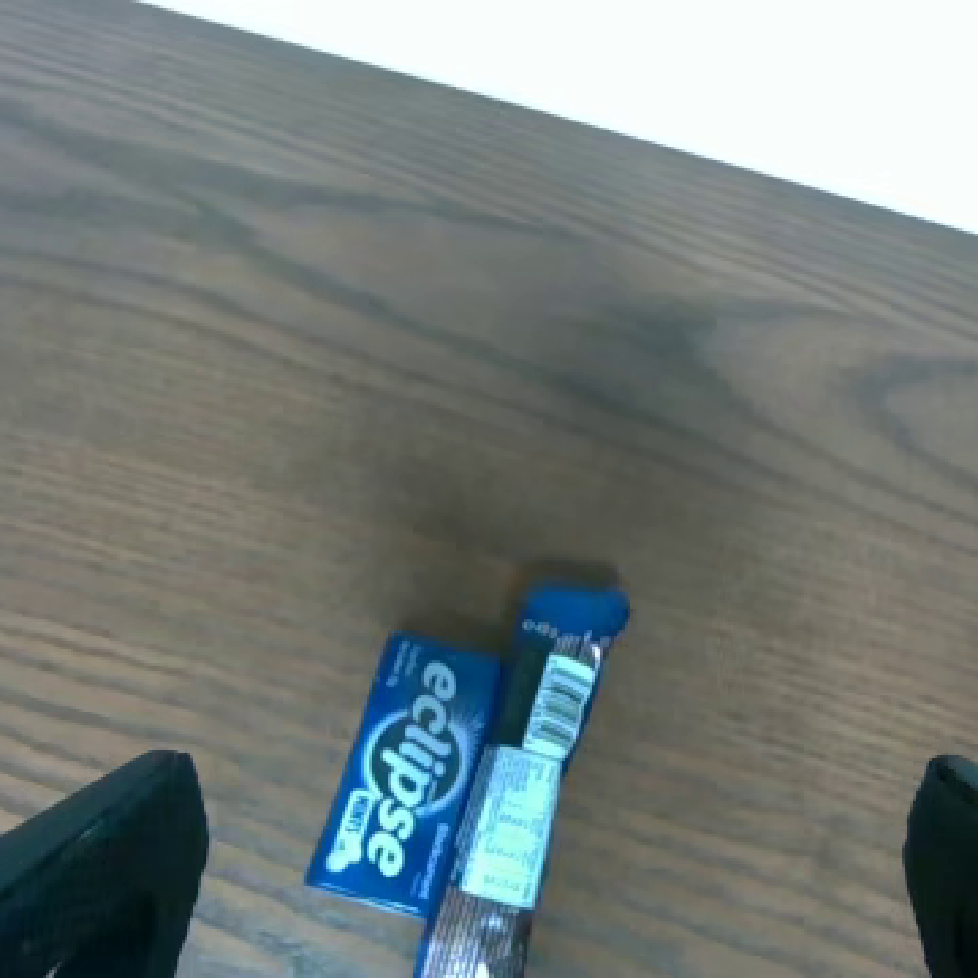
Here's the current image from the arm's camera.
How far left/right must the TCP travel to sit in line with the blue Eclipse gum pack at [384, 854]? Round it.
left by 5 cm
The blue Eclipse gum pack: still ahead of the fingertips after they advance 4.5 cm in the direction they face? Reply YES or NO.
YES
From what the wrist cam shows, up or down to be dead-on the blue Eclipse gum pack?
down
